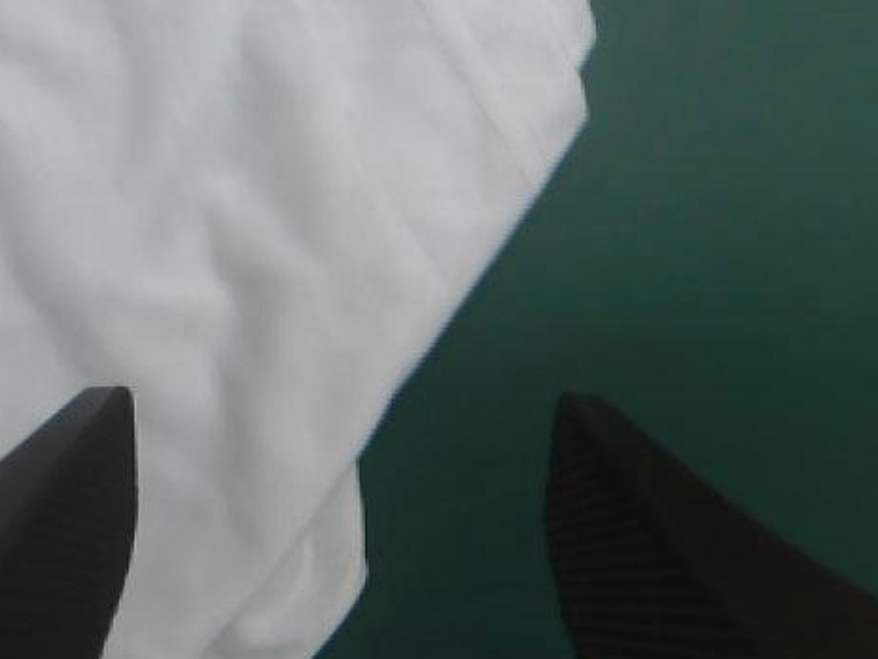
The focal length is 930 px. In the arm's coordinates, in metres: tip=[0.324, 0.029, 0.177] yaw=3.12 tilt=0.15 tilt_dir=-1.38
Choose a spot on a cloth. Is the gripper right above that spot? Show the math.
Cloth: at (173, 99)
Spot straight below the gripper: (351, 253)
Error right in the picture ≈ -0.042 m
Error up in the picture ≈ 0.035 m
Picture right, in the arm's axes = (cos(yaw), sin(yaw)) = (cos(3.12), sin(3.12)) = (-1.000, 0.022)
Picture up, in the arm's axes = (-sin(yaw), cos(yaw)) = (-0.022, -1.000)
Move = error right * picture right + error up * picture up = -0.042 * (-1.000, 0.022) + 0.035 * (-0.022, -1.000) = (0.041, -0.036) m
New position = tip + move = (0.324, 0.029) + (0.041, -0.036) = (0.365, -0.007) m
Distance to move = sqrt(0.041^2 + (-0.036)^2) = 0.055 m
Lined up (within 0.02 m)? 0.055 >= 0.02, so no
